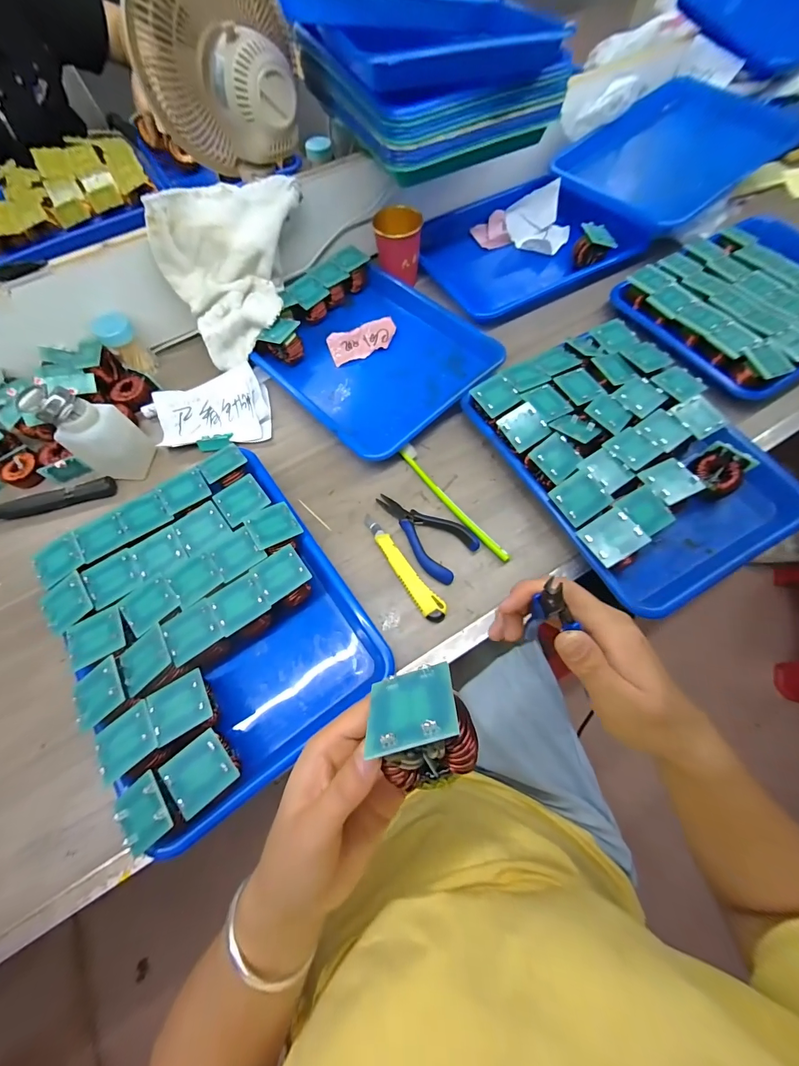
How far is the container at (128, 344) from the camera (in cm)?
51.0
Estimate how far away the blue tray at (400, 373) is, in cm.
51.8
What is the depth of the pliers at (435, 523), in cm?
41.4
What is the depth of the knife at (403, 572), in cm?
39.8
